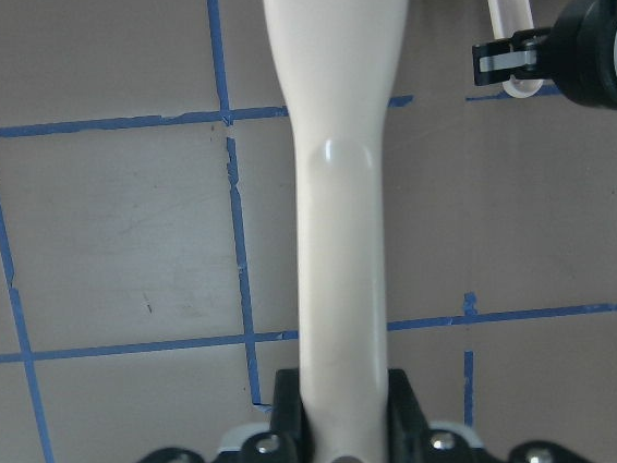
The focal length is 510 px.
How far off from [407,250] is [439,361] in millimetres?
136

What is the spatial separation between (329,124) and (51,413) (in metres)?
0.571

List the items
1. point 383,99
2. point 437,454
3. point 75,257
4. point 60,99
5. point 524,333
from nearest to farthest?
1. point 437,454
2. point 383,99
3. point 60,99
4. point 75,257
5. point 524,333

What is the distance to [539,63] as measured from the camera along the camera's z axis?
0.323 m

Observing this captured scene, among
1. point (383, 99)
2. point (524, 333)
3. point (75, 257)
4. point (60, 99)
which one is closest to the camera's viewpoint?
point (383, 99)

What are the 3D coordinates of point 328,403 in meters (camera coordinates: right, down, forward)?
(0.005, 0.044, 0.130)

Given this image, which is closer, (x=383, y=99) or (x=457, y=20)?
(x=383, y=99)

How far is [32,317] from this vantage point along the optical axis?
533 millimetres

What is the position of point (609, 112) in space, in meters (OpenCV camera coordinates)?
(0.302, -0.119, 0.508)

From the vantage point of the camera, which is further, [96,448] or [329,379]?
[96,448]

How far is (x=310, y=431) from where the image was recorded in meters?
0.131

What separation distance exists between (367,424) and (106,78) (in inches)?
17.73

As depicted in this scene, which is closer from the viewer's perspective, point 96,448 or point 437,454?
point 437,454

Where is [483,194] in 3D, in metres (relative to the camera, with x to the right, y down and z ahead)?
(0.180, -0.038, 0.523)

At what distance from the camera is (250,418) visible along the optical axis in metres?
0.575

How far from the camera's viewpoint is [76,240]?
515mm

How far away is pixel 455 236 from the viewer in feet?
1.747

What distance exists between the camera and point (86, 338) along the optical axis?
542 mm

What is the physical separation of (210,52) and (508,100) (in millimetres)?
294

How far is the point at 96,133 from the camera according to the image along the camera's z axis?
490mm

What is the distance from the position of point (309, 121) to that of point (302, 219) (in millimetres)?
26

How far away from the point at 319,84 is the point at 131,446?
57.0 centimetres

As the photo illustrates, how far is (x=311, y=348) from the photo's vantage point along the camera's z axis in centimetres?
13.3
